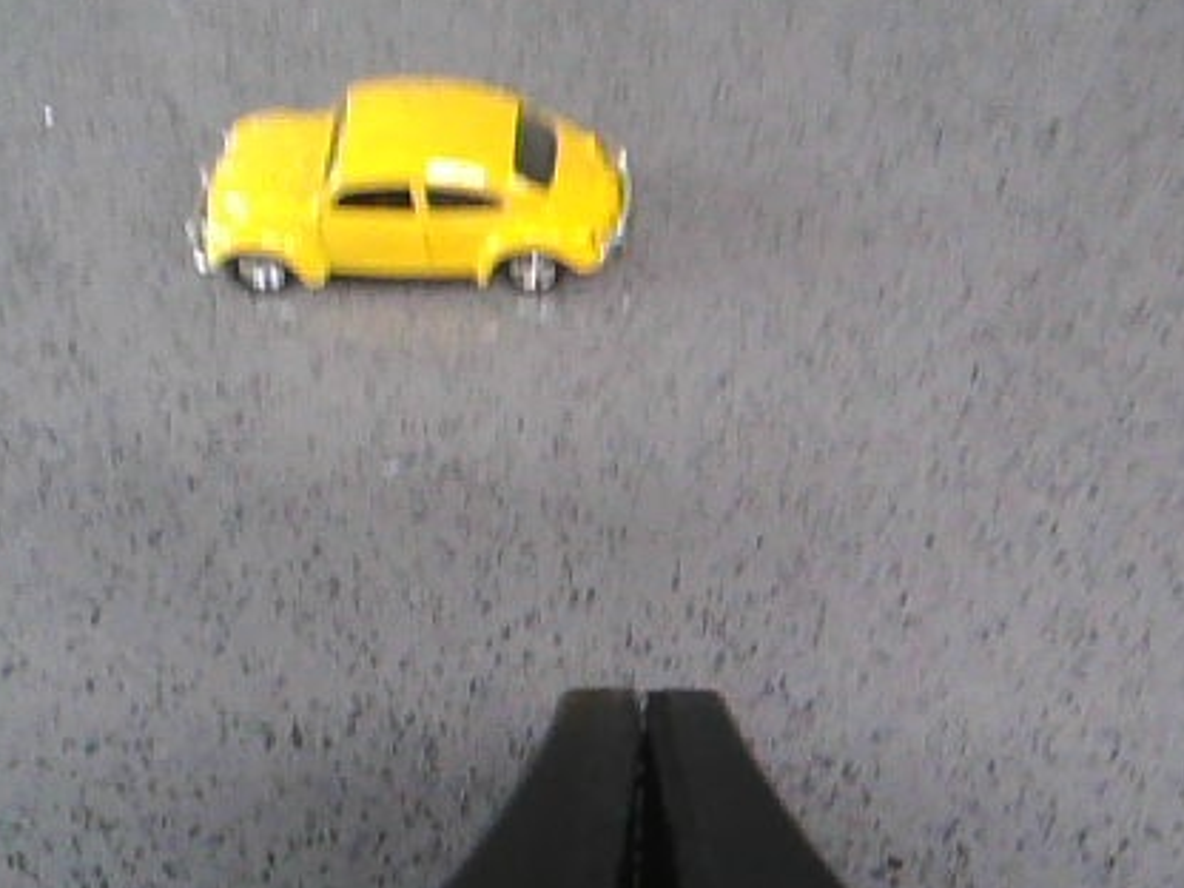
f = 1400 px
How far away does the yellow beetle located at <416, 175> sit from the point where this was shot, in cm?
approx. 33.2cm
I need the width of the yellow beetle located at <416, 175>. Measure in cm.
approx. 4.8cm
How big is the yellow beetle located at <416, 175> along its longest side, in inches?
approx. 4.1in
